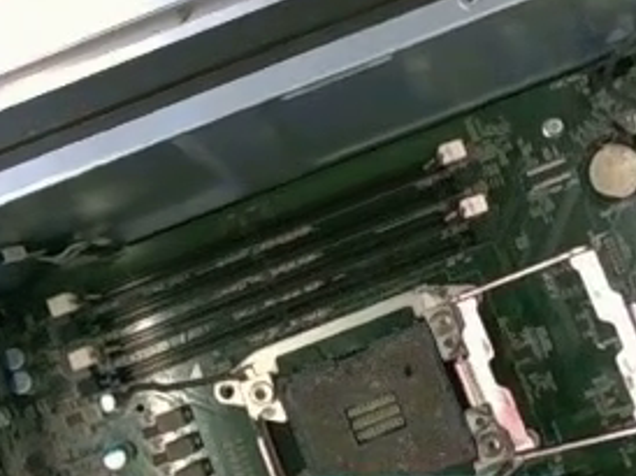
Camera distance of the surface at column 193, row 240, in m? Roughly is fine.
0.34 m

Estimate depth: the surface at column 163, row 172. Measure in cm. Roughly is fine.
27 cm

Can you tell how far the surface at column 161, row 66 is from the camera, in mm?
194 mm

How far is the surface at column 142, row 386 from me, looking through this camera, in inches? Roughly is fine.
13 in

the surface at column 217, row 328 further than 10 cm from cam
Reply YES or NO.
YES

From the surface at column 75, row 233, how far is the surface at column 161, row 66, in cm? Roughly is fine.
14 cm

